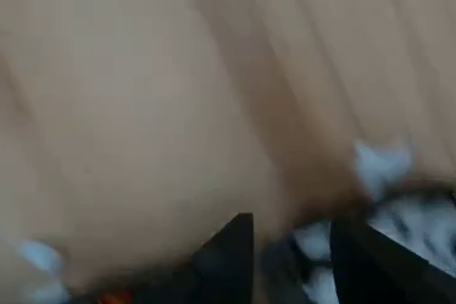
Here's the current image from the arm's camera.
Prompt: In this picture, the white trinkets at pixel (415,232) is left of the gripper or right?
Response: Right.

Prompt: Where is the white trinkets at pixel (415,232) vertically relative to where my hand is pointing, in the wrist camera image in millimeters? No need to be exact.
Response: 51 mm down.

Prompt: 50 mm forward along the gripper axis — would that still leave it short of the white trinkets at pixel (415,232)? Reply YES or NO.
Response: YES.

